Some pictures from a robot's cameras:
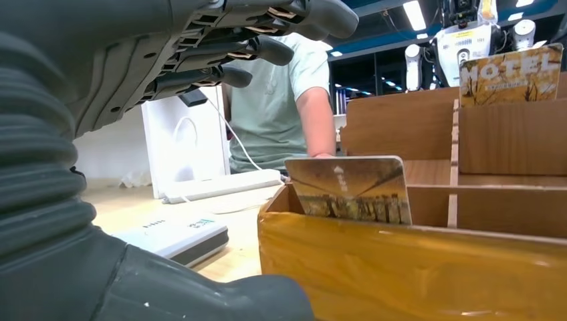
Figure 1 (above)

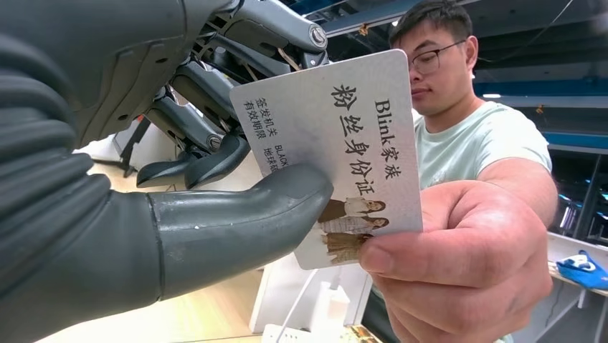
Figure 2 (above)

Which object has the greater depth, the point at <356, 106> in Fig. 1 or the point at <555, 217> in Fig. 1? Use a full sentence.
Between the point at <555, 217> in Fig. 1 and the point at <356, 106> in Fig. 1, the one that lies farther from the camera is the point at <356, 106> in Fig. 1.

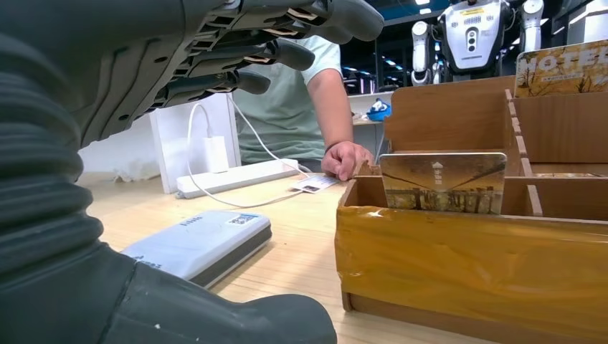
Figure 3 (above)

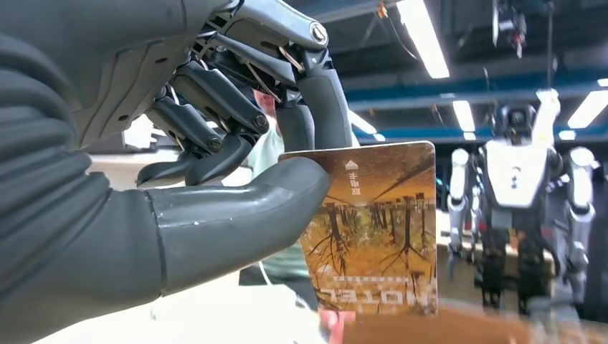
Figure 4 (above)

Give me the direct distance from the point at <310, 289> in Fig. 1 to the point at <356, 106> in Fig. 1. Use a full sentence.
The vector from the point at <310, 289> in Fig. 1 to the point at <356, 106> in Fig. 1 has a length of 179 millimeters.

